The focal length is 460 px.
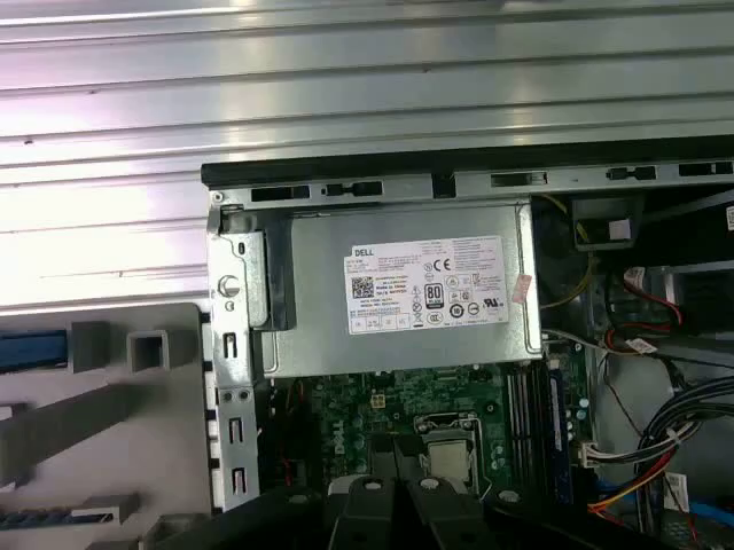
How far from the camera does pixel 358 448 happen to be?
1.156 ft

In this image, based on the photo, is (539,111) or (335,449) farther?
(539,111)

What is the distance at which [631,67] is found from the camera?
1.268 feet

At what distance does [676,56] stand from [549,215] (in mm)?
182

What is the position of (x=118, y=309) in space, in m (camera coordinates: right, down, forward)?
(-0.201, 0.023, 0.368)

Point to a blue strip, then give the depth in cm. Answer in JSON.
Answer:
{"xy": [34, 350], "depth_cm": 29.9}

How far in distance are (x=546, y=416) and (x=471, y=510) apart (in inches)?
11.09

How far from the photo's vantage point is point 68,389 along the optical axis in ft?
1.183

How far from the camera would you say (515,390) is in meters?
0.356

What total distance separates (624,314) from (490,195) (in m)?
0.199

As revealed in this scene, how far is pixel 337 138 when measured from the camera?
38.1cm

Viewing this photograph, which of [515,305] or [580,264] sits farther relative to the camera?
[580,264]

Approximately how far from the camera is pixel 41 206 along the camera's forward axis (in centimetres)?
37.6

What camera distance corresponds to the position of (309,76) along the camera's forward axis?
382 mm

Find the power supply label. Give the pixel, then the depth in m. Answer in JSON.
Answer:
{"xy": [427, 285], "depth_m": 0.220}

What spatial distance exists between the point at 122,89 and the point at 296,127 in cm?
15.1

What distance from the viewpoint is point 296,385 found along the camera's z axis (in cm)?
29.3

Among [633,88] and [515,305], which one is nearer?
[515,305]

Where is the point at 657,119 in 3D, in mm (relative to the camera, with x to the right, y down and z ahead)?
(251, -139, 385)
